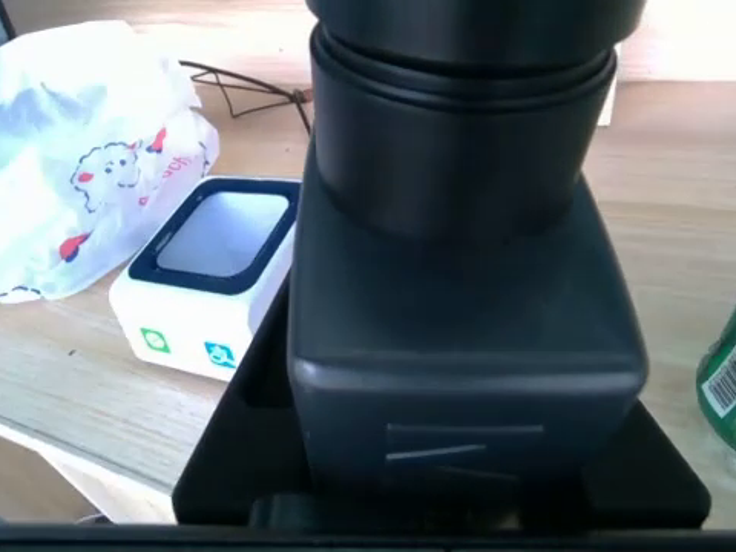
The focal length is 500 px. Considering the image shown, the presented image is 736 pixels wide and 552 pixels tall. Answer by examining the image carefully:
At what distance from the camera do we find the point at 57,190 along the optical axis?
34.6 centimetres

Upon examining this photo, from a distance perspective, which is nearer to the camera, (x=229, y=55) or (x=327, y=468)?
(x=327, y=468)

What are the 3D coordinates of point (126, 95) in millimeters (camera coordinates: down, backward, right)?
(-180, -499, -241)

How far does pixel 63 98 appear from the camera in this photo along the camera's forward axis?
1.742ft

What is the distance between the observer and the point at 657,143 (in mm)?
394

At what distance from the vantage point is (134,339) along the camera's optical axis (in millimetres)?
289

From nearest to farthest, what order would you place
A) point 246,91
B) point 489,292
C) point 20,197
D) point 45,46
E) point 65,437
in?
point 489,292 → point 65,437 → point 20,197 → point 45,46 → point 246,91

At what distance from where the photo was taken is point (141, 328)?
0.921ft

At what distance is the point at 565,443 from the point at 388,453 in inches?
0.85

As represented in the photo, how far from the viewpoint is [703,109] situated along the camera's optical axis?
417 mm

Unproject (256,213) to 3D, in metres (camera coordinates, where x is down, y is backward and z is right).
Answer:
(-0.036, -0.294, -0.066)

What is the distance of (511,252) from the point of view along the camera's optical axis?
0.062m

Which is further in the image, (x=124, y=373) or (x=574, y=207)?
(x=124, y=373)

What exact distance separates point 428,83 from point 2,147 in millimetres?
601

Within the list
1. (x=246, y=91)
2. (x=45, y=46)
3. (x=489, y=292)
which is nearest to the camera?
(x=489, y=292)

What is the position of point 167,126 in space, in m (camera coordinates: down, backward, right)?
(-0.127, -0.425, -0.170)

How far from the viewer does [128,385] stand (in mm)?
300

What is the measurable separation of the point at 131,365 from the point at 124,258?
107mm

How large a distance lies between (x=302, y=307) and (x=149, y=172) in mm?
394

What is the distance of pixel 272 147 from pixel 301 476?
48.3 centimetres

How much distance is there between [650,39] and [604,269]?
48.3 centimetres

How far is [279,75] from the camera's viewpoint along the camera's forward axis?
645 millimetres
